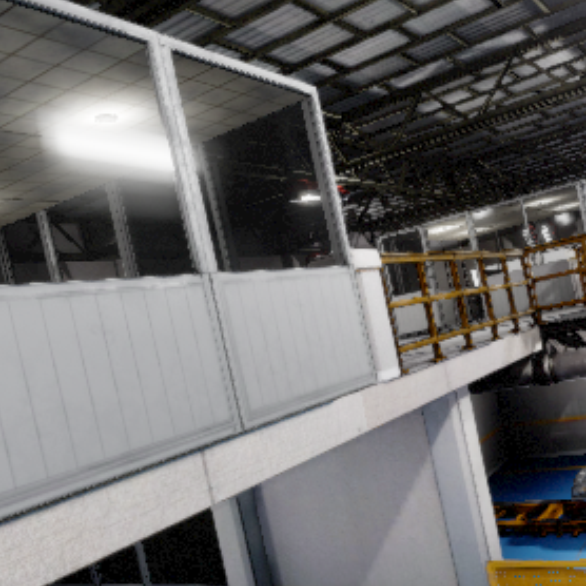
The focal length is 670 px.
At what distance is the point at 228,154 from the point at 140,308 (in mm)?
11775

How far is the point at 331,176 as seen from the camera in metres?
6.80

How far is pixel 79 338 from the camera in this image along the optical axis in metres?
4.24

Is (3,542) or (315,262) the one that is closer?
(3,542)

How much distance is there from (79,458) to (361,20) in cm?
818

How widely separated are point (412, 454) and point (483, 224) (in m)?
13.3

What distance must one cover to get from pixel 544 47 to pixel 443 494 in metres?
8.45

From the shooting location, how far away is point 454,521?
329 inches

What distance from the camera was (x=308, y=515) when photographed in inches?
388

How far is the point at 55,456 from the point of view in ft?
13.0

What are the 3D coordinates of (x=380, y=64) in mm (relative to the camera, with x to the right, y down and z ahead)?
(1608, -3946, 11972)

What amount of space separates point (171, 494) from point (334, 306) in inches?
99.1

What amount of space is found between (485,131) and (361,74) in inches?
262

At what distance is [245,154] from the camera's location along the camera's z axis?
43.2 feet

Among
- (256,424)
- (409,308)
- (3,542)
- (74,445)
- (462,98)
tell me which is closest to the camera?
(3,542)

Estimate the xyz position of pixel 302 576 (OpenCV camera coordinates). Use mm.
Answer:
(185, 4296, 10003)

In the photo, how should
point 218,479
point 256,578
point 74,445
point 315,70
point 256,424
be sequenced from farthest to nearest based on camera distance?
point 315,70 → point 256,578 → point 256,424 → point 218,479 → point 74,445

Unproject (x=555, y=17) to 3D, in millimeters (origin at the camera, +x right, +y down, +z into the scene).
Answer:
(4438, -4589, 11080)

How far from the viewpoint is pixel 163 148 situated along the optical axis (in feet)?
25.6

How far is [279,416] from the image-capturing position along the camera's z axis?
5.44 m

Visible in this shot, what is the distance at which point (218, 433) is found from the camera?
16.1ft

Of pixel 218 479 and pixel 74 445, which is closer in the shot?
pixel 74 445

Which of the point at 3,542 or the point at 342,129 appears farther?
the point at 342,129
